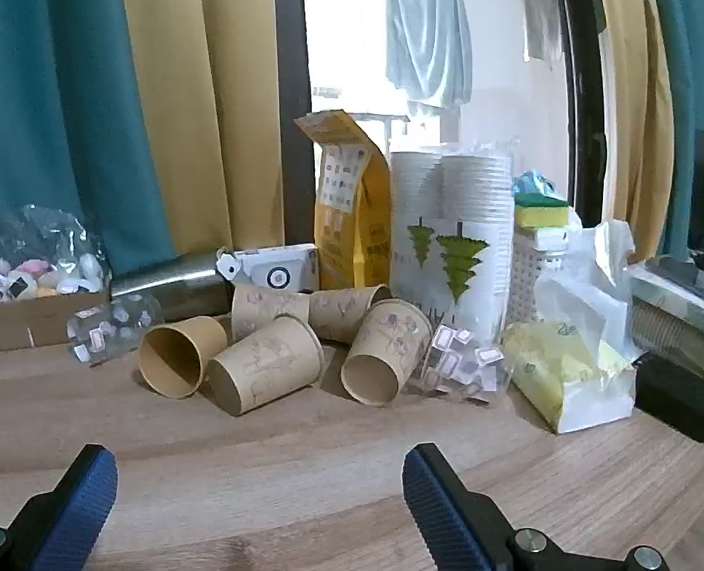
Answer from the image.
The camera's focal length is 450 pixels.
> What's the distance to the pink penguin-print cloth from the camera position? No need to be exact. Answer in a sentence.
I can't answer that: there isn't a pink penguin-print cloth in the photo.
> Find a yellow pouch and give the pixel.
(350,216)
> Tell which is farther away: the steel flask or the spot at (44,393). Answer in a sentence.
Comparing the spot at (44,393) and the steel flask, the more distant object is the steel flask.
